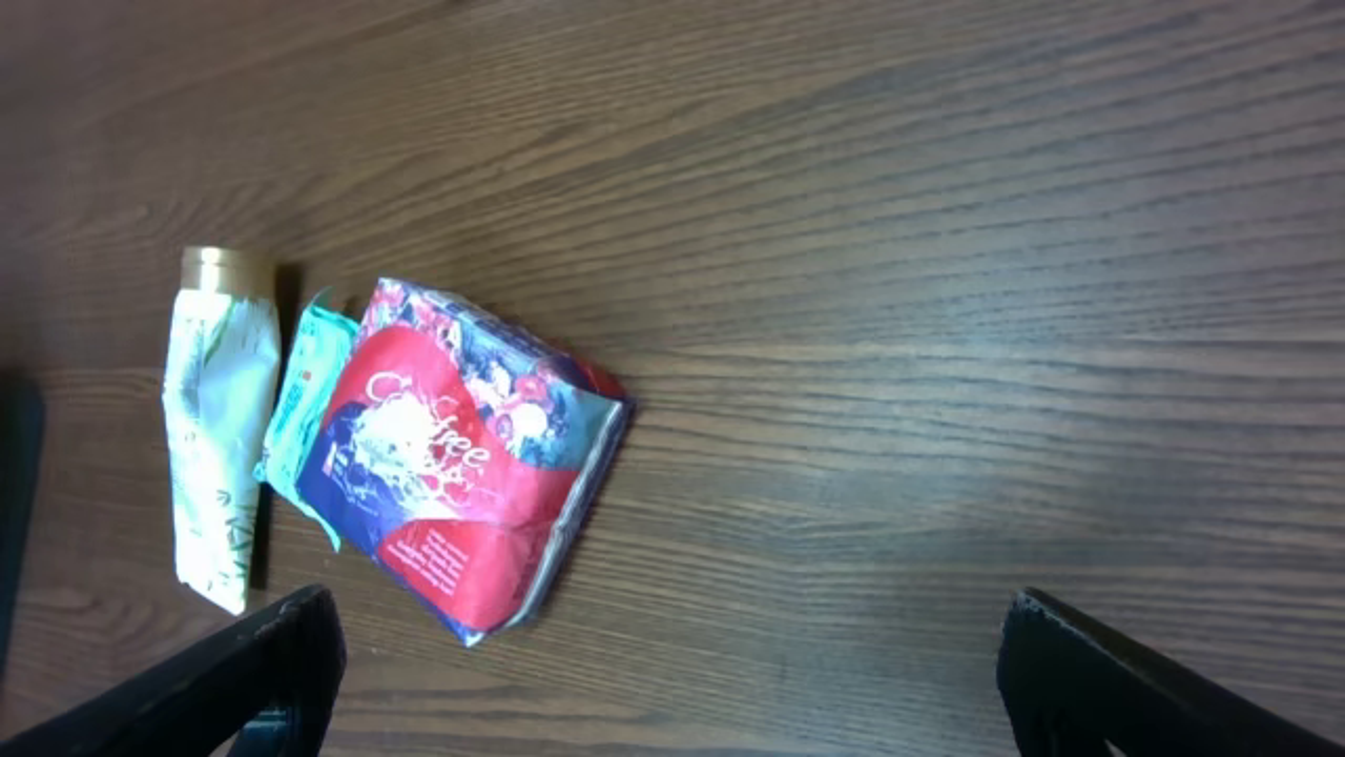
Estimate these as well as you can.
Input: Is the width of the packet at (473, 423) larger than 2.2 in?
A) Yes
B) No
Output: A
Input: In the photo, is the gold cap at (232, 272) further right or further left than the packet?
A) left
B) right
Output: A
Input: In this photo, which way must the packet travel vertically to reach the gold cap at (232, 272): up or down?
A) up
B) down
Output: A
